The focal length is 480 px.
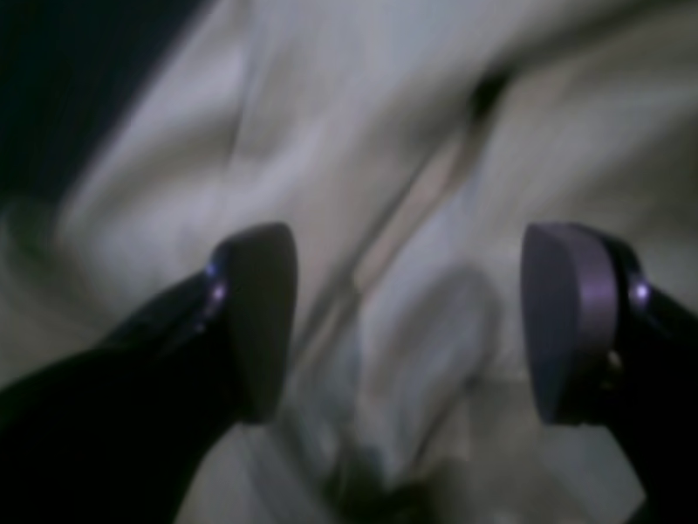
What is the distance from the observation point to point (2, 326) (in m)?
0.20

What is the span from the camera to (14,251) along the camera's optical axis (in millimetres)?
197

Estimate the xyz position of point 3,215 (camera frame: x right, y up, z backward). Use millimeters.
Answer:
(-127, 17, -197)

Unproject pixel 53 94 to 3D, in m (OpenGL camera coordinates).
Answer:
(-0.106, 0.060, -0.191)

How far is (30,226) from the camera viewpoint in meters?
0.20

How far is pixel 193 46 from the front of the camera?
0.596 feet

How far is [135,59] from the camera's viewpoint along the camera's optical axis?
0.18 meters

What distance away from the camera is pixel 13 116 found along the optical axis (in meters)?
0.19

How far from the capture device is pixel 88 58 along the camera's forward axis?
0.19 meters

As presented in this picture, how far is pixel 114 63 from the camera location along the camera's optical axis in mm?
186

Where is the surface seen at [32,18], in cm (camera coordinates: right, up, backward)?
(-11.3, 8.8, -19.2)

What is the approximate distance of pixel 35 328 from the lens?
195 millimetres
